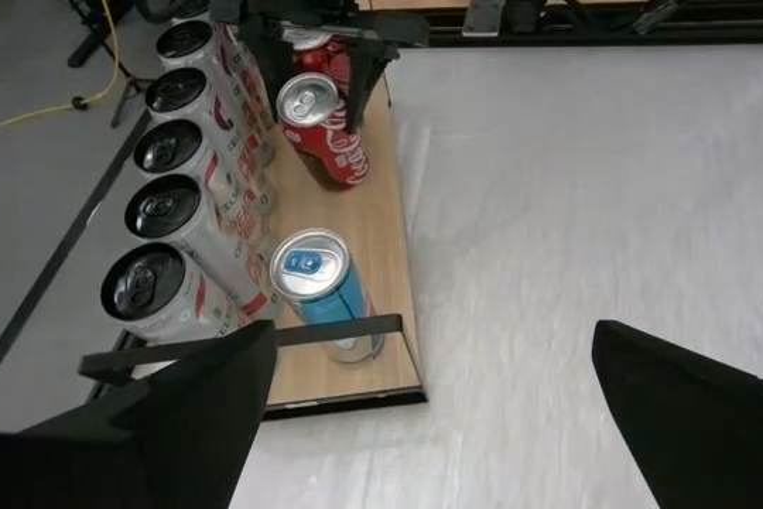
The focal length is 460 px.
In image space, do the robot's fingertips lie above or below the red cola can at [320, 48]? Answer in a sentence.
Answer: In the picture, the robot's fingertips are below the red cola can at [320, 48].
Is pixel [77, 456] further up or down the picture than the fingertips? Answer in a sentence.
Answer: In the picture, pixel [77, 456] appears further down.
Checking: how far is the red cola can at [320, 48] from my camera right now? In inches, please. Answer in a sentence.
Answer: In this image, the depth of the red cola can at [320, 48] is roughly 15.9 inches.
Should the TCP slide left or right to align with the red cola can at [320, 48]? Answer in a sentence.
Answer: Measured against the claw, the red cola can at [320, 48] lies left.
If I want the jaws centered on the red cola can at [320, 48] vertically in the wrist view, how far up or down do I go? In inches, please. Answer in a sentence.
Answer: Seen from the wrist camera, the red cola can at [320, 48] sits off the gripper axis vertically, at 3.6 inches up.
